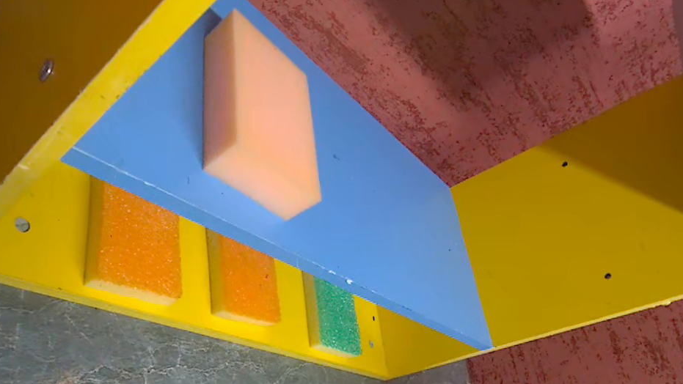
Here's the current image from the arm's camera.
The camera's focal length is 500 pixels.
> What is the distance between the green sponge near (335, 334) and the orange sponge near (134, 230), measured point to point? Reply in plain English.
I get 248 mm.
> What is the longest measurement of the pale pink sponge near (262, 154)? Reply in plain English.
Maybe 112 mm.
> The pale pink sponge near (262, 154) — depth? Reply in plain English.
I'd say 271 mm.
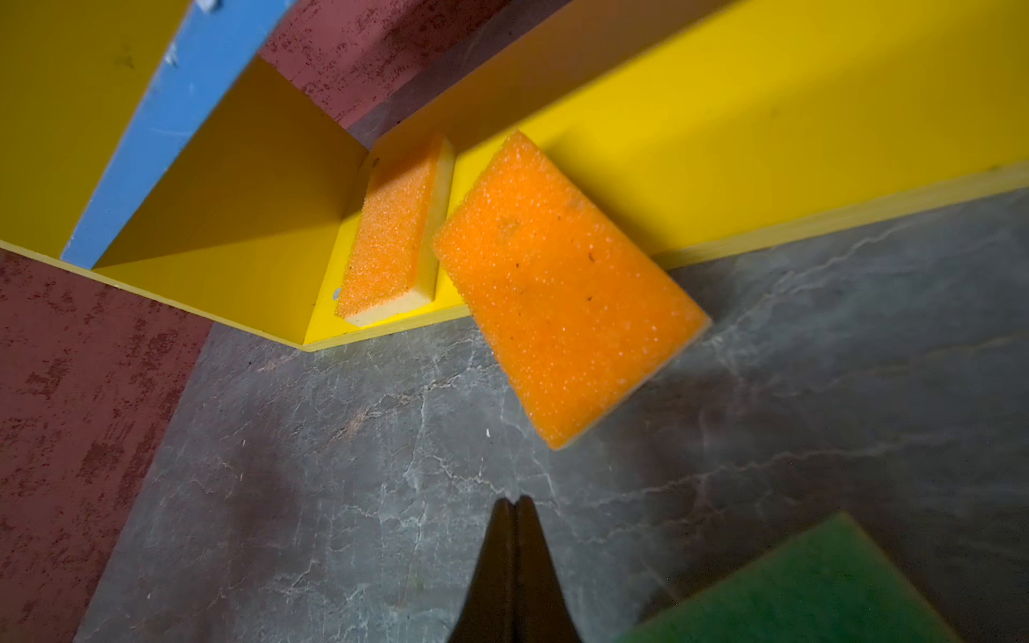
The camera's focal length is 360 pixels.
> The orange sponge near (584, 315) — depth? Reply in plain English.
I'd say 130 mm.
